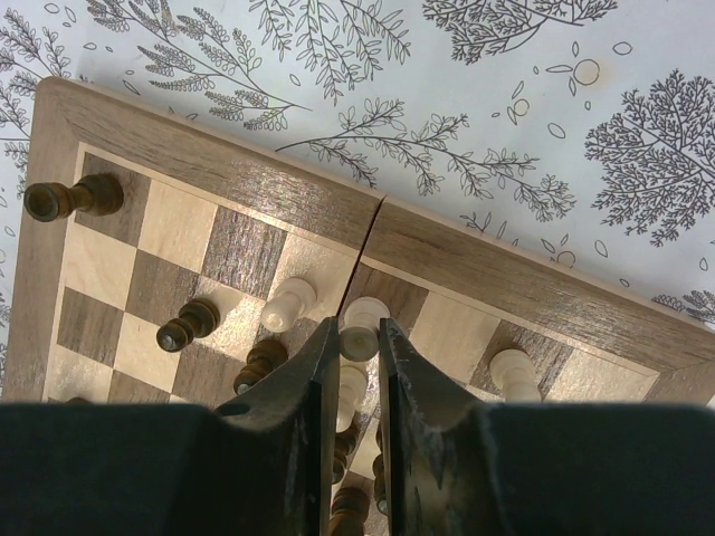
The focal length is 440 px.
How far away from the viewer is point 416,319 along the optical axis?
17.1 cm

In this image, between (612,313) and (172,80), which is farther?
(172,80)

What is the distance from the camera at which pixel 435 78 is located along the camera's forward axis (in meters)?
0.171

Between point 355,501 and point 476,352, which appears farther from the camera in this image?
point 355,501

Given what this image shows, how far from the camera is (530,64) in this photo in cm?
16.5

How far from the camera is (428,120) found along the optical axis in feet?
0.575

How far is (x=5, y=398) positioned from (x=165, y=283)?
0.384 feet

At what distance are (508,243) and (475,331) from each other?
1.57 inches

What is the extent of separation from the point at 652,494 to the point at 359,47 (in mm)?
178

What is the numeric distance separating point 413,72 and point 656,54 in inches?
3.46

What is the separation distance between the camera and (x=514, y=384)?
0.151 metres

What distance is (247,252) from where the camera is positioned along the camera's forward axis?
0.174 metres

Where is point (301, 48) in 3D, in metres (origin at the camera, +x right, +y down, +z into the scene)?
(-0.025, -0.090, 0.175)

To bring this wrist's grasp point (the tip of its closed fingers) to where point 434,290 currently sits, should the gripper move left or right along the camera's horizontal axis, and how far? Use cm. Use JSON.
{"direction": "right", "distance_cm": 2.9}

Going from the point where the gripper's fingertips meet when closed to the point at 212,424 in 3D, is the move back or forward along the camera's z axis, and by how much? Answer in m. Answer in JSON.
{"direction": "back", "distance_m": 0.114}

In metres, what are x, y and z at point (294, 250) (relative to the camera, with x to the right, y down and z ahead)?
(-0.026, -0.009, 0.171)

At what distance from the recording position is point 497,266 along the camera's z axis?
16.1cm

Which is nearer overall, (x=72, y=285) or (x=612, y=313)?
(x=612, y=313)

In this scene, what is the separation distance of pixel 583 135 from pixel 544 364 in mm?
90

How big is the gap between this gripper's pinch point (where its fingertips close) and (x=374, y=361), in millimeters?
35

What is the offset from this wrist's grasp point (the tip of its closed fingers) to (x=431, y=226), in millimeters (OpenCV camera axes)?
(27, -36, 11)

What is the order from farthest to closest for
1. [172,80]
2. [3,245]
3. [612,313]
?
[3,245] → [172,80] → [612,313]

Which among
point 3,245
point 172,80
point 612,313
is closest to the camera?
point 612,313

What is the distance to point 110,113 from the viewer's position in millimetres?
168

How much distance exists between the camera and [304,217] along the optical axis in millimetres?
167

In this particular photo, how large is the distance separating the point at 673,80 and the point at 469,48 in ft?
0.246

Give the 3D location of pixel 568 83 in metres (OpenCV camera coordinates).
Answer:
(0.078, -0.072, 0.164)
